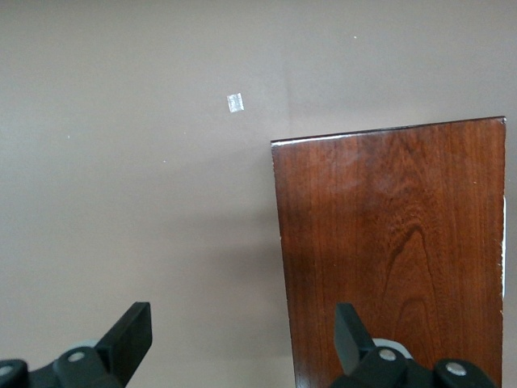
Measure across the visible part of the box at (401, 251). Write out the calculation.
Real span ≈ 25.2 cm
Endpoints: (282, 253), (501, 251)
Apparent span = sqrt((501 - 282)^2 + (253 - 251)^2) = 219 px
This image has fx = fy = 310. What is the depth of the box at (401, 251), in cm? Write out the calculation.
Distance = focal length * real span / apparent span = 310 * 25.2 / 219 = 35.7 cm
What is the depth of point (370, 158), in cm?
34.9
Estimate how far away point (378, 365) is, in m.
0.10
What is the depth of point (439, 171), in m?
0.35
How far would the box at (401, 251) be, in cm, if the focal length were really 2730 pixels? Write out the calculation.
Distance = focal length * real span / apparent span = 2730 * 25.2 / 219 = 314.1 cm
